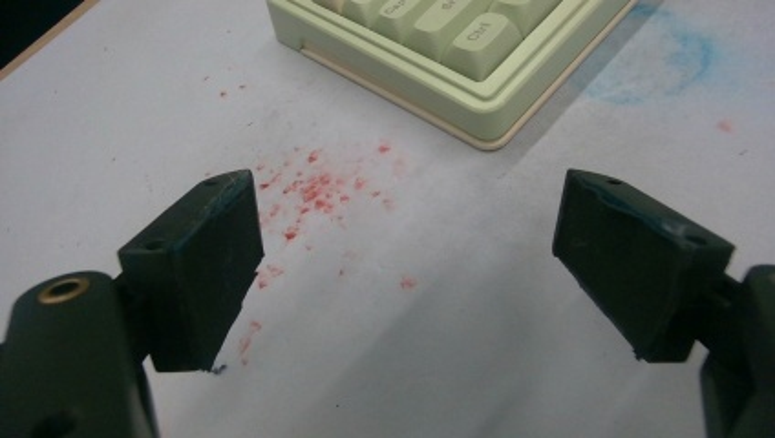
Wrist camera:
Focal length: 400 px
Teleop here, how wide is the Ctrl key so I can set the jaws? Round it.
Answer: about 2 cm
